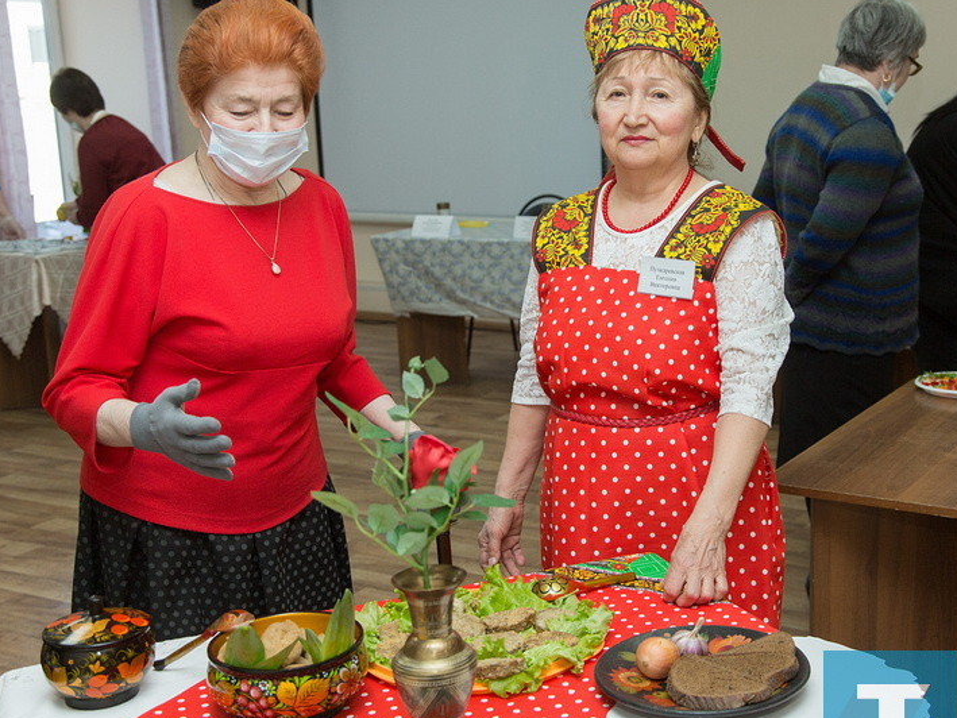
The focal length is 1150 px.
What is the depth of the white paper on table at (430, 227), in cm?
585.9
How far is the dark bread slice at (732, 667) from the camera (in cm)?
118.6
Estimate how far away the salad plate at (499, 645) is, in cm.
132.6
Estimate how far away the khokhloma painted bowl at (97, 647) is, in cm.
118.2
